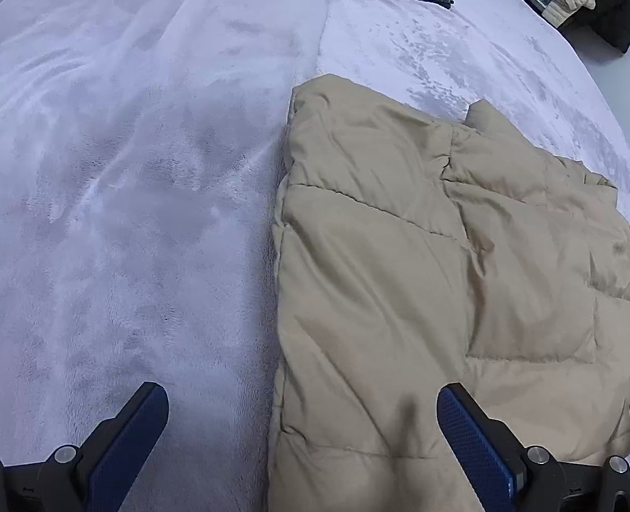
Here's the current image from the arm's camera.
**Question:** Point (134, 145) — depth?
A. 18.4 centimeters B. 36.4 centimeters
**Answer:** A

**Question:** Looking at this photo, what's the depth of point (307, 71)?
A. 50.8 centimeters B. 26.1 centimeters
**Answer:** B

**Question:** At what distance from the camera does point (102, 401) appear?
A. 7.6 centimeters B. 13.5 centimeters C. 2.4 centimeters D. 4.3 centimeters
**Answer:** B

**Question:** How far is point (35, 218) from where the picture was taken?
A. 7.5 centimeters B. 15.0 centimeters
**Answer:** B

